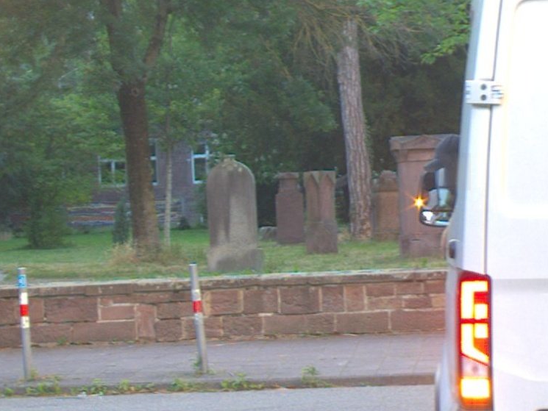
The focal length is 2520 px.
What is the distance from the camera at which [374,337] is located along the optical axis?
78.7 ft

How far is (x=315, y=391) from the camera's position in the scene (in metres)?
20.2

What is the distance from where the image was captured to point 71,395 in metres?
21.1

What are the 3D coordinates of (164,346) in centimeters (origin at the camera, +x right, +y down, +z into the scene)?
(-105, 134, 2415)

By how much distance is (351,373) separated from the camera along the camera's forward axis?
21.3 meters

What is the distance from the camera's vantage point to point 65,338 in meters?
24.5

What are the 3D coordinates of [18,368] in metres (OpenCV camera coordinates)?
(-2.29, 1.45, 22.55)

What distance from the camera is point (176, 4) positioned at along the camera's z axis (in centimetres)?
4790

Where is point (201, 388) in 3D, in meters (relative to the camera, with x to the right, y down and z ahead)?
(-0.61, 1.51, 20.97)

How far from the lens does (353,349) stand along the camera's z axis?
23.2 meters

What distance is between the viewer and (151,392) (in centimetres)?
2094

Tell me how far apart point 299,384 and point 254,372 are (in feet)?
2.59

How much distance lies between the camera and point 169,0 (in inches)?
1905
